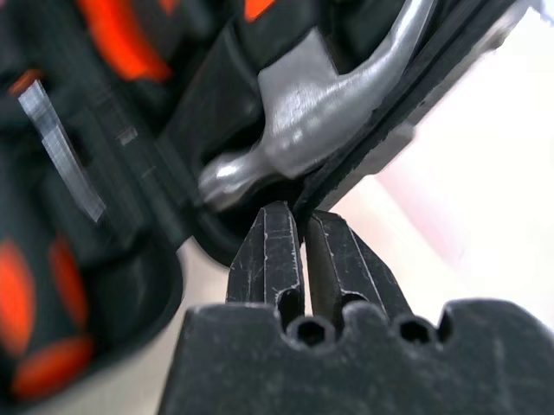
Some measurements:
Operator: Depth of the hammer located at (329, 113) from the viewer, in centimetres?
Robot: 9.1 centimetres.
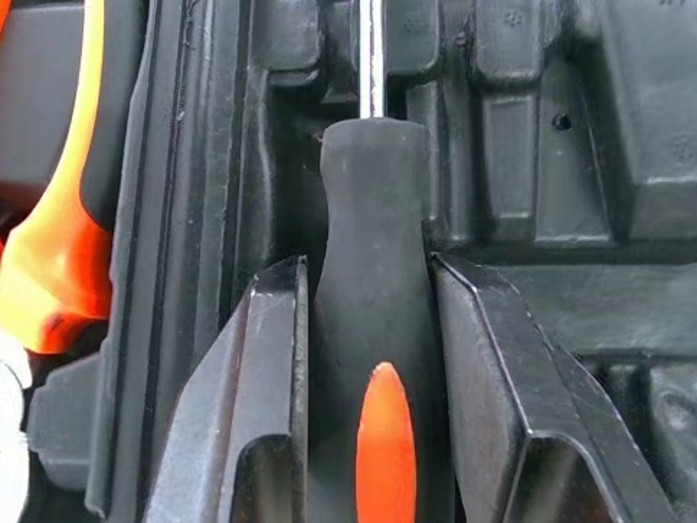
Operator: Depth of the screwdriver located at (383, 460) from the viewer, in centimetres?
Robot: 7.6 centimetres.
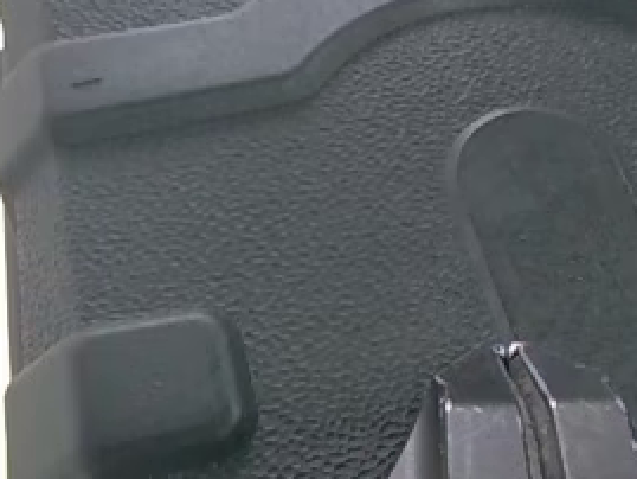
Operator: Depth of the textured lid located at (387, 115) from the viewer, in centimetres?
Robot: 12.3 centimetres.
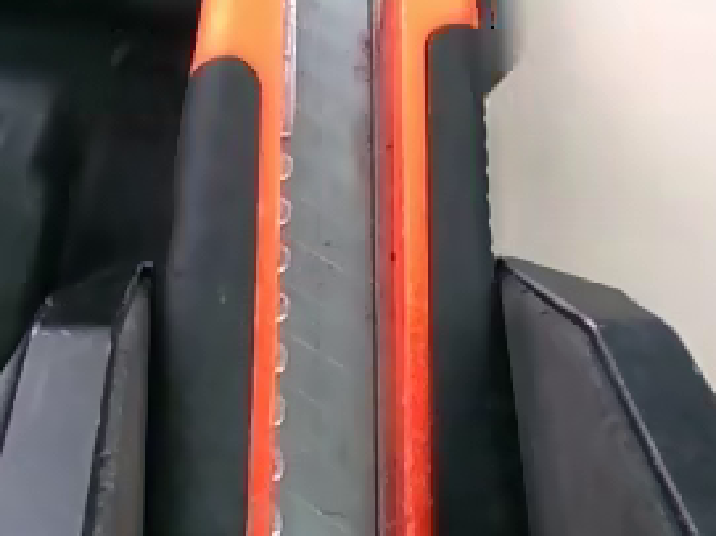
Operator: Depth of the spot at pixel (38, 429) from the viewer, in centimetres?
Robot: 6.7 centimetres.
